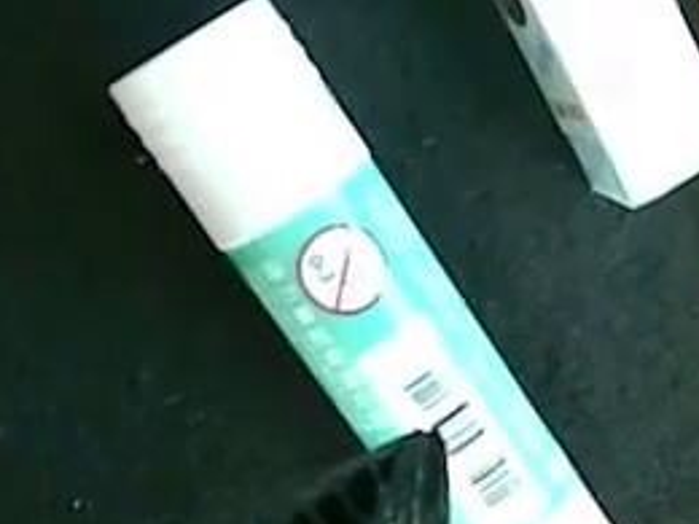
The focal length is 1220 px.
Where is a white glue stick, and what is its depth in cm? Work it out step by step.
Location: (235, 116)
Edge pixels: (312, 372), (451, 280)
Span in the image = √((451 − 312)² + (372 − 280)²) = 167 px
Real span ≈ 2.1 cm
Depth = focal length × real span / span in the image = 1220 × 2.1 / 167 = 15.3 cm
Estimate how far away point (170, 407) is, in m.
0.155
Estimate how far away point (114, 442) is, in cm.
15.4
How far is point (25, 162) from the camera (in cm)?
14.5
